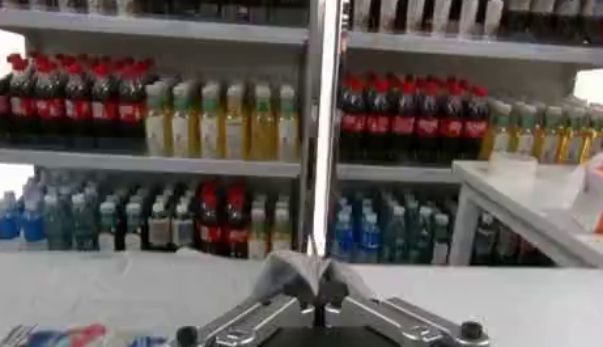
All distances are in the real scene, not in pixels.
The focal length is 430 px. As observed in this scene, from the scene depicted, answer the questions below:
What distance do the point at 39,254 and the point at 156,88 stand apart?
796mm

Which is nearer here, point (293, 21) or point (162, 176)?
point (293, 21)

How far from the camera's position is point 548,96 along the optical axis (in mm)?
1574

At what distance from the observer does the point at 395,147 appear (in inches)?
49.49

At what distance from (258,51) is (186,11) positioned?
35.9 cm

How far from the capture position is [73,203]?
1220 mm

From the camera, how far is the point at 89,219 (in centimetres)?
124.1

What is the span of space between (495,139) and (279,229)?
0.679 meters

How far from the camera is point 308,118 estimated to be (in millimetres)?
1081

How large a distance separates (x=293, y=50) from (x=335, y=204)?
0.596 meters

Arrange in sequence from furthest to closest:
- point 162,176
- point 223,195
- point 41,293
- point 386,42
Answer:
point 162,176 > point 223,195 > point 386,42 > point 41,293

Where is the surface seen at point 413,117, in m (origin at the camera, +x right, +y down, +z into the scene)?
(0.319, -0.158, 1.234)

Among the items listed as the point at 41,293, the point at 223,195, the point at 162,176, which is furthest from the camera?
the point at 162,176

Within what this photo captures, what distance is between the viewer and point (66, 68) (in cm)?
120.7

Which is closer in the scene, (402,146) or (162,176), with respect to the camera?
(402,146)

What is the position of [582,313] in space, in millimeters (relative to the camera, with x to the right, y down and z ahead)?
(279, 138, 416)

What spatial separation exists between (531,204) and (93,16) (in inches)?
43.59

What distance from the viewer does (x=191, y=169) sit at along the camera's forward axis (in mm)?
1197

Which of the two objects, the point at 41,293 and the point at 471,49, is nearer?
the point at 41,293

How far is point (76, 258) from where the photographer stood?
46.4cm

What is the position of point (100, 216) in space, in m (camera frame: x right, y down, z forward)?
(-0.583, 0.125, 1.247)

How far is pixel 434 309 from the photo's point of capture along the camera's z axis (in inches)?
16.02

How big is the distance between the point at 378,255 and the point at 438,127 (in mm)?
417
